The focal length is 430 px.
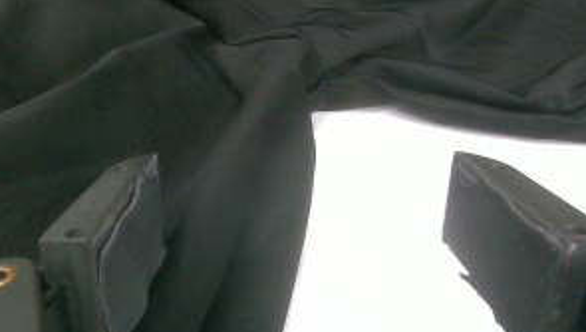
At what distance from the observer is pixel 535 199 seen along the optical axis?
78 millimetres

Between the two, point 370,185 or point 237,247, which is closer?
point 237,247

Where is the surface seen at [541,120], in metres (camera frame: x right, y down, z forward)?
(0.106, -0.020, 0.192)

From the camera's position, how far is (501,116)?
18.9 centimetres

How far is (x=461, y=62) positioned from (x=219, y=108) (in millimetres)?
116

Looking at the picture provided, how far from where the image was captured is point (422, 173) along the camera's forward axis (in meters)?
0.171

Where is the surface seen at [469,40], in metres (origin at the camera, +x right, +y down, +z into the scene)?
(0.085, -0.061, 0.213)

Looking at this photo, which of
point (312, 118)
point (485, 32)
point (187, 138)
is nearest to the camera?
point (187, 138)

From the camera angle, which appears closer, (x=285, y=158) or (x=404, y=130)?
(x=285, y=158)

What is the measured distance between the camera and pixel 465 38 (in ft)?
0.699

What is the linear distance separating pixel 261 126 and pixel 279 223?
39 mm

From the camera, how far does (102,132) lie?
13.5cm

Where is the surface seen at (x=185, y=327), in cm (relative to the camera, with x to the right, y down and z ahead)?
(-2.6, 3.8, 10.2)

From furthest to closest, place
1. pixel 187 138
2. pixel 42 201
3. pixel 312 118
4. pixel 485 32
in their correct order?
pixel 485 32 → pixel 312 118 → pixel 187 138 → pixel 42 201

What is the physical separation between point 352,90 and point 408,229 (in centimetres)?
6.1

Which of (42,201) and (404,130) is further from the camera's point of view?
(404,130)

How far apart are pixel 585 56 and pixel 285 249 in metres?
0.188

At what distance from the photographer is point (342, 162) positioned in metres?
0.166

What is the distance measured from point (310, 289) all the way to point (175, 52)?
4.00 inches

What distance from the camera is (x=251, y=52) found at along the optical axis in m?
0.180

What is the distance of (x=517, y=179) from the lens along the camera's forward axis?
8.5 centimetres

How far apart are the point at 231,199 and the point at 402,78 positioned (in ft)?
0.326

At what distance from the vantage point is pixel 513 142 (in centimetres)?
18.9
